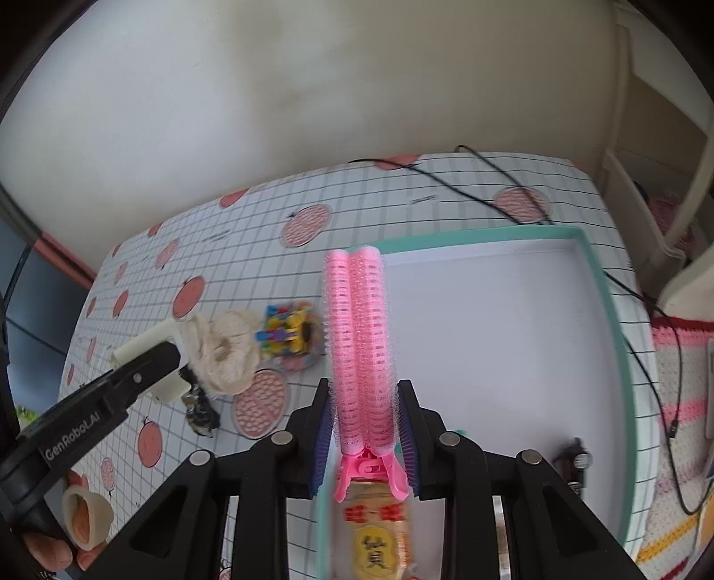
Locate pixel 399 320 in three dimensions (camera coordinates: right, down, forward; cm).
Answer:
(3.1, 0.5, 22.7)

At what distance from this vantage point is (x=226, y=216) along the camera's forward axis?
0.403 meters

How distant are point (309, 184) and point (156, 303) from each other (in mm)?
315

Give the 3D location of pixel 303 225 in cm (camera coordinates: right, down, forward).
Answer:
(-7.2, -11.0, 32.3)

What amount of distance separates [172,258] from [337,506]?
478 millimetres

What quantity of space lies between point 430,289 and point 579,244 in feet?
0.498

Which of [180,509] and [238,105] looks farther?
[238,105]

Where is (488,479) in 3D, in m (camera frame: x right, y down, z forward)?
(0.033, 0.043, 0.056)

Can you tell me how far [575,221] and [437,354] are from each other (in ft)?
0.713

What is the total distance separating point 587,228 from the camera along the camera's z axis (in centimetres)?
21.0

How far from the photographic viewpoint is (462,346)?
0.201 metres

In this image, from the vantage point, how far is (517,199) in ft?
0.821

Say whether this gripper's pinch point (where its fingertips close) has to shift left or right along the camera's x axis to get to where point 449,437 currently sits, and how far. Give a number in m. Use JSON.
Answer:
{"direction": "right", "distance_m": 0.026}

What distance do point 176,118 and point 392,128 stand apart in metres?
0.418

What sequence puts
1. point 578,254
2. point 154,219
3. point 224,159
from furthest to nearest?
point 154,219
point 224,159
point 578,254

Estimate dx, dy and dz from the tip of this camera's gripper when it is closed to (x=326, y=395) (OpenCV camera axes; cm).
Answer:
(-1.4, -0.6, -2.9)

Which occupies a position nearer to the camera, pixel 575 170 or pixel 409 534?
pixel 409 534

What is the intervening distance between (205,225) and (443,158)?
40.6 centimetres

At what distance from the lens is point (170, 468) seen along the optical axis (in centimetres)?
22.7

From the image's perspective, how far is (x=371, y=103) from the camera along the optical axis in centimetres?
32.2

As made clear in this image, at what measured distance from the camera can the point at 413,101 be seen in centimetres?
30.8

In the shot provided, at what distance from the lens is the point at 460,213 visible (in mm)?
264

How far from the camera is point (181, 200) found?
539mm

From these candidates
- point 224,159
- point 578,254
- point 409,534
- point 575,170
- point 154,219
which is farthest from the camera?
point 154,219

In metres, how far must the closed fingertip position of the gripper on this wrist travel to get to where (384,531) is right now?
0.104

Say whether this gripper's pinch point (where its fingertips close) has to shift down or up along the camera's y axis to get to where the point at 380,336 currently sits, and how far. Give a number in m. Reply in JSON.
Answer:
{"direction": "up", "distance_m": 0.029}

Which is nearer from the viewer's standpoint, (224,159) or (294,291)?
(294,291)
